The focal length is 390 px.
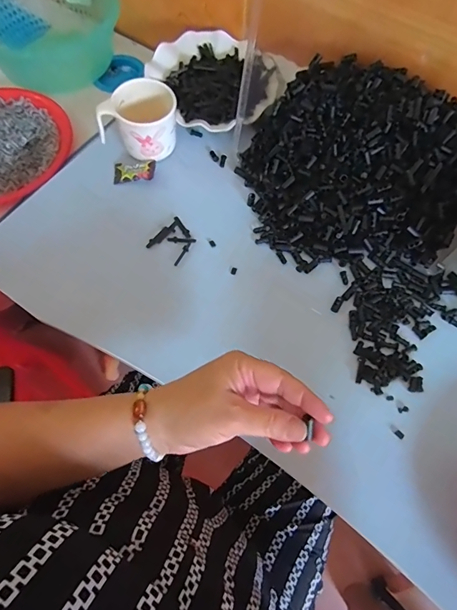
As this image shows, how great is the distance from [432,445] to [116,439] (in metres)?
0.310

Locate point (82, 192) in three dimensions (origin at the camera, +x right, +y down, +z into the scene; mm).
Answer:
(-186, -142, 498)

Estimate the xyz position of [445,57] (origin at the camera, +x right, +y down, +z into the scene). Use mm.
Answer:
(252, -287, 457)

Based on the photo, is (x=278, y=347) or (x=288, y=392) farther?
(x=278, y=347)

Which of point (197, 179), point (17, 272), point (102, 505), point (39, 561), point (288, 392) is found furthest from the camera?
point (197, 179)

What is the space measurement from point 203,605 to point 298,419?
0.146 m

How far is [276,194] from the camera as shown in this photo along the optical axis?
1.639 feet

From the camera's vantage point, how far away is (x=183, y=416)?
0.924 feet

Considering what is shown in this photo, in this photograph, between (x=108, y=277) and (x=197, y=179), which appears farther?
(x=197, y=179)

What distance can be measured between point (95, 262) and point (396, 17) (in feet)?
1.469

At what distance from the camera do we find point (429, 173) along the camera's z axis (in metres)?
0.449

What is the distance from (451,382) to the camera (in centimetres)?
43.0

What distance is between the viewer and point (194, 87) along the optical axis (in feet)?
1.778

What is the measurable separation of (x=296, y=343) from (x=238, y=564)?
0.227 m

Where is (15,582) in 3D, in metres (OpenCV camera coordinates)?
(-0.105, 0.137, 0.194)

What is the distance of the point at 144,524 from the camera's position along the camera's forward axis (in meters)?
0.317

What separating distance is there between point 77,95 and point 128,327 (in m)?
0.447

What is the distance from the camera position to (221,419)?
278 millimetres

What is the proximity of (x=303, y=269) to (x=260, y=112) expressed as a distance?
23.8cm

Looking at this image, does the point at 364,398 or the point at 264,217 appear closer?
the point at 364,398

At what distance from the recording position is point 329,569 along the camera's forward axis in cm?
97.7

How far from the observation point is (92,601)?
0.207 meters

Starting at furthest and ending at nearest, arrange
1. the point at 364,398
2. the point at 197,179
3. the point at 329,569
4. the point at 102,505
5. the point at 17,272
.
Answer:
1. the point at 329,569
2. the point at 197,179
3. the point at 17,272
4. the point at 364,398
5. the point at 102,505
